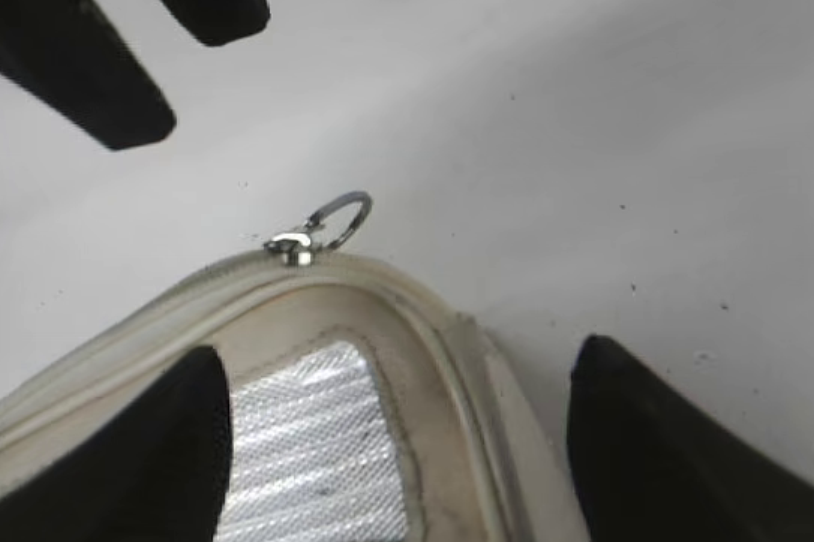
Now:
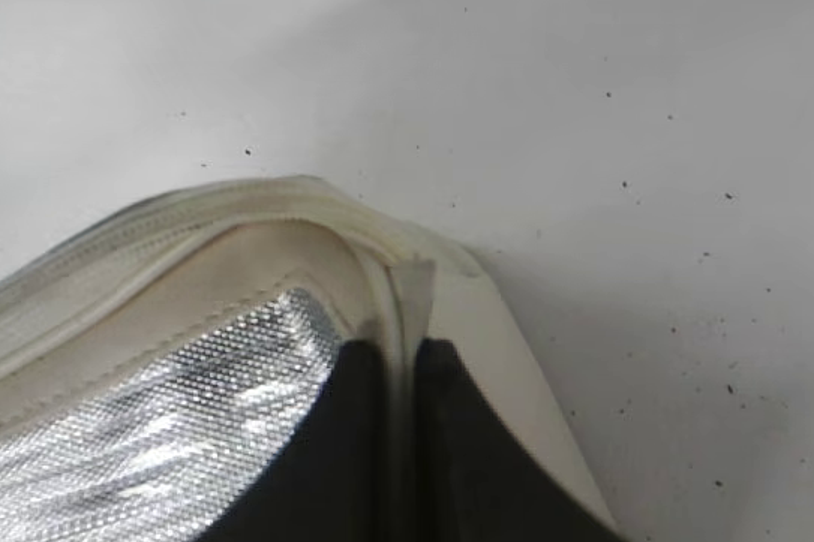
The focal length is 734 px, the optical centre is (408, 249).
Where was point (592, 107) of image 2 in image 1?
[609, 211]
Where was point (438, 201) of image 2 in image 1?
[467, 282]
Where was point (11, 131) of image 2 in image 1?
[82, 190]
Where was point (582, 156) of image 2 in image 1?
[598, 253]
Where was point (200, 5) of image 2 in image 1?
[267, 95]
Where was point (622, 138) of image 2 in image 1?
[634, 240]
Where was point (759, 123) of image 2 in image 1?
[753, 237]
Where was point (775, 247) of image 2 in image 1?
[765, 347]
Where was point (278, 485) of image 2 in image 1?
on the gripper
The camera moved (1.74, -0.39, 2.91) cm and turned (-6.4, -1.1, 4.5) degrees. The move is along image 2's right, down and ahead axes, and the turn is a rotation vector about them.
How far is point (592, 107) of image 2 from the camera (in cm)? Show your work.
Same point in image 1: (609, 211)
Lens distortion: small
Corrected for the turn = (609, 211) rotated by (6.4, 1.1, -4.5) degrees = (620, 111)
Disparity in x = 620 - 592 = 28 px
Pixels from centre = 620 - 408 = 212 px
Depth = (focal length * move right - pixels from centre * move ahead) / disparity = (734 * 1.74 - 212 * 2.91) / 28 = (1277.16 - 616.92) / 28 = 660.24 / 28 = 23.6 cm
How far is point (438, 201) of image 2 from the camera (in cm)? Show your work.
Same point in image 1: (467, 282)
Lens distortion: small
Corrected for the turn = (467, 282) rotated by (6.4, 1.1, -4.5) degrees = (481, 195)
Disparity in x = 481 - 438 = 43 px
Pixels from centre = 481 - 408 = 73 px
Depth = (focal length * move right - pixels from centre * move ahead) / disparity = (734 * 1.74 - 73 * 2.91) / 43 = (1277.16 - 212.43) / 43 = 1064.73 / 43 = 24.8 cm
